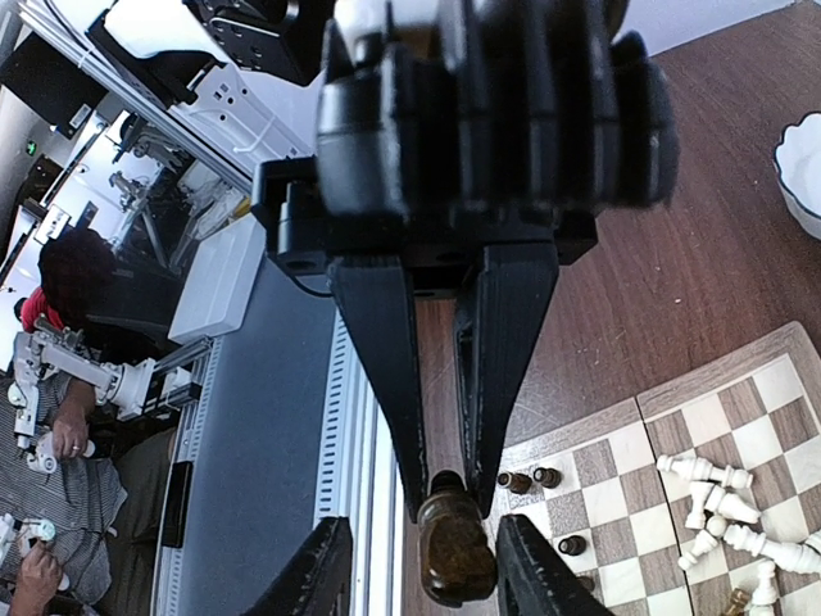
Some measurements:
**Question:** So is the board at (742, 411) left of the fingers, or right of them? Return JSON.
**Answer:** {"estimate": "right"}

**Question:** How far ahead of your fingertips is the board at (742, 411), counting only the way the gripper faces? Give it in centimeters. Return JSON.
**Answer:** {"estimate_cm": 12.7}

